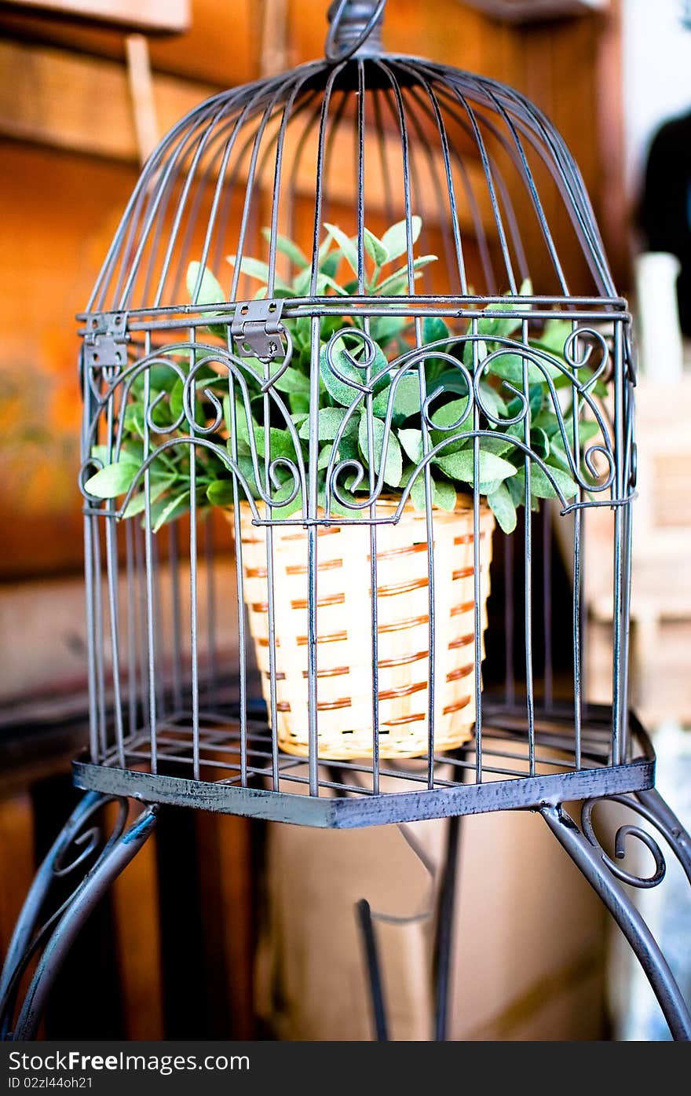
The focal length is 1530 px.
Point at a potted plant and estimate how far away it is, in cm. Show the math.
Position in the image: (361, 485)
Opposite edges: (335, 226), (379, 752)
Size in pixels = √((379 − 335)² + (752 − 226)²) = 528 px
Actual size ≈ 25.8 cm
Depth = focal length × actual size / size in pixels = 1530 × 25.8 / 528 = 74.8 cm
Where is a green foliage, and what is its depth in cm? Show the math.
Position in the image: (361, 397)
Opposite edges: (94, 449), (598, 383)
Size in pixels = √((598 − 94)² + (449 − 383)²) = 508 px
Actual size ≈ 24.9 cm
Depth = focal length × actual size / size in pixels = 1530 × 24.9 / 508 = 75.0 cm
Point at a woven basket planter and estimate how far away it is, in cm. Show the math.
Position in the image: (358, 630)
Opposite edges: (360, 755), (380, 501)
Size in pixels = √((380 − 360)² + (755 − 501)²) = 255 px
Actual size ≈ 12.5 cm
Depth = focal length × actual size / size in pixels = 1530 × 12.5 / 255 = 75.0 cm
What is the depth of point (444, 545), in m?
0.750
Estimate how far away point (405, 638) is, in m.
0.748
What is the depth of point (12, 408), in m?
0.992
